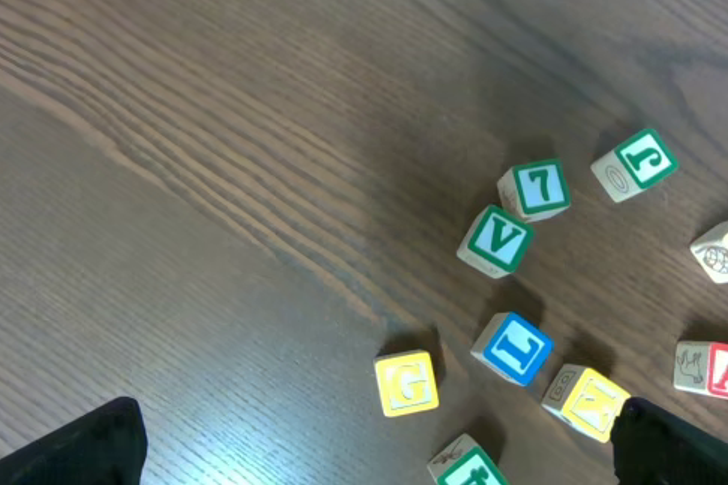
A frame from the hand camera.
How wide is the yellow cube at [403, 368], for grasping purposes? No need to be exact.
3 centimeters
What's the distance from my viewpoint to the yellow cube at [403, 368]?
a) 14 centimeters b) 26 centimeters
b
